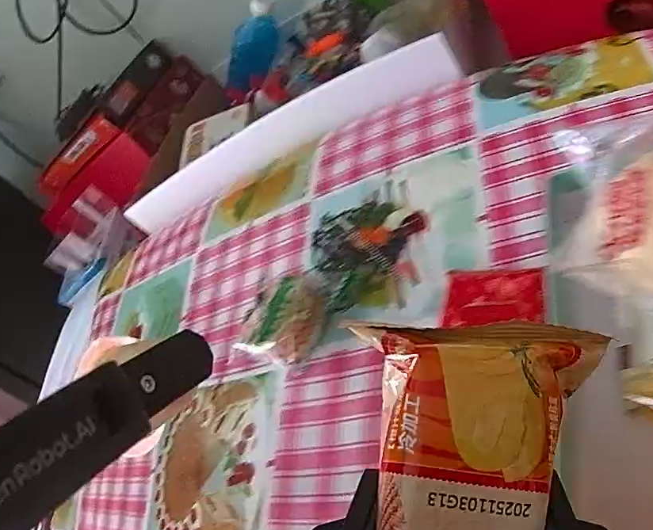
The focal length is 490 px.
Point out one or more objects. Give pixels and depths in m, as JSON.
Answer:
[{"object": "green-striped cookie packet", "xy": [291, 316], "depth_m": 0.268}, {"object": "orange Swiss roll packet", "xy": [473, 509], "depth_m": 0.082}, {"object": "red packet", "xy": [492, 299], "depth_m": 0.206}]

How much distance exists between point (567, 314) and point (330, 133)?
0.27 meters

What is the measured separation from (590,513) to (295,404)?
164 mm

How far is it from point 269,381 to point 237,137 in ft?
0.83

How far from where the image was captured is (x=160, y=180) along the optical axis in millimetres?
601

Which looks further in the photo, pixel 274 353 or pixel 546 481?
pixel 274 353

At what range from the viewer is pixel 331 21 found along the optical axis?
1.852ft

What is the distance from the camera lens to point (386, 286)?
0.875 feet

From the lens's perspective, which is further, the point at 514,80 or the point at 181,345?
the point at 514,80

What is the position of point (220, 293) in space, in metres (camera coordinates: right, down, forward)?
(-0.080, 0.019, 0.364)

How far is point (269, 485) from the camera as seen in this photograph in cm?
23.7

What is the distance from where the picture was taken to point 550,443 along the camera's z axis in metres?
0.09

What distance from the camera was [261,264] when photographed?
348 millimetres

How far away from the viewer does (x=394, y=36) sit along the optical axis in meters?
0.43

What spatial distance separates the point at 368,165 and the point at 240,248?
116mm

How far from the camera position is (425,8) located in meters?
0.48

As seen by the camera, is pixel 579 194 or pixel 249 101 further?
pixel 249 101

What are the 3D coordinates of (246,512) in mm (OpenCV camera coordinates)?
(-49, 129, 237)
